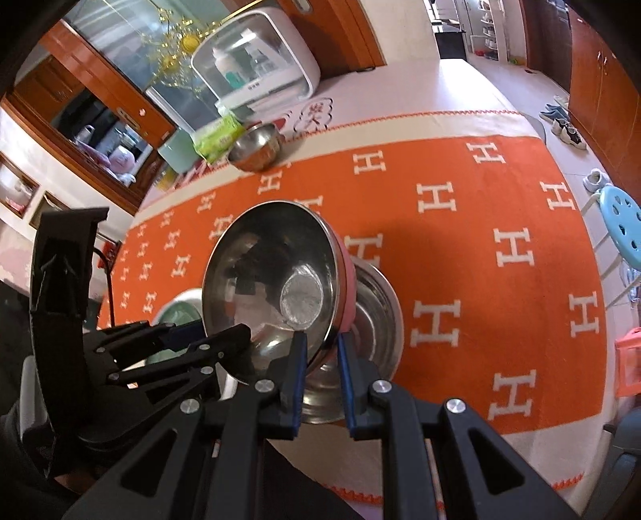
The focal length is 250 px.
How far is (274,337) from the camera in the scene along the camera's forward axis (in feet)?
0.61

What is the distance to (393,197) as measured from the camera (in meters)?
0.28

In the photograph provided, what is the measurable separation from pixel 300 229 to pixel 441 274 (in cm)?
14.7

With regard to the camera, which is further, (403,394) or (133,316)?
(133,316)

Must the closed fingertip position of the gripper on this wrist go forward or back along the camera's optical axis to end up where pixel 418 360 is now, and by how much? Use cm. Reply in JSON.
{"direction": "forward", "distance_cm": 7.2}

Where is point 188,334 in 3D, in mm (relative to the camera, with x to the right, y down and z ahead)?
(-101, 45, 162)

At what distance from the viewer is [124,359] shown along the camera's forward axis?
11.9cm

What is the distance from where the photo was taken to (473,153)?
256 millimetres

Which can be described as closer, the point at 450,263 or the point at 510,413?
the point at 510,413

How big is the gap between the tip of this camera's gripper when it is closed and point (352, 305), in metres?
0.03

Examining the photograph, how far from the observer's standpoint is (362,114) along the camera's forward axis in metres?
0.38

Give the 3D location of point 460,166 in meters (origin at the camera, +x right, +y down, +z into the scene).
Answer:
(0.181, -0.142, 0.258)

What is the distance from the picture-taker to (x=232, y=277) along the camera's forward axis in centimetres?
19.6

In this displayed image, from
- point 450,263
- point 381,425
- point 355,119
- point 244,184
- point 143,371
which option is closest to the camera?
point 381,425

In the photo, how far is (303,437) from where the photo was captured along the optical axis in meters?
0.21

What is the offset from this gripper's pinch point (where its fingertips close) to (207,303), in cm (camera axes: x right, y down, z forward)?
(-9.3, -1.4, 5.4)

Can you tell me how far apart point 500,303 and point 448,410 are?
17.9cm

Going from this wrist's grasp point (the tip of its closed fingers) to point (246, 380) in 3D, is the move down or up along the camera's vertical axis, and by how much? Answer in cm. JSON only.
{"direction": "down", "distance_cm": 3.1}

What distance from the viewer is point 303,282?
0.19m

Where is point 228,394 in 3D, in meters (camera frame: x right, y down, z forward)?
(-0.106, 0.136, 0.243)

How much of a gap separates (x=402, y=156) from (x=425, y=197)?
8.6 centimetres

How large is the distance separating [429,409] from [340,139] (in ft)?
1.35

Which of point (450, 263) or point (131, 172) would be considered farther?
point (131, 172)

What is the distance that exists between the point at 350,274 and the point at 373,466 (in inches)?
7.32

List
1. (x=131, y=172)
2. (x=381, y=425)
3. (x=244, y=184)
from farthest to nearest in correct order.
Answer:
(x=131, y=172) → (x=244, y=184) → (x=381, y=425)

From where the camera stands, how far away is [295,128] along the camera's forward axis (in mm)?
455

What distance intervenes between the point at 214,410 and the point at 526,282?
265 mm
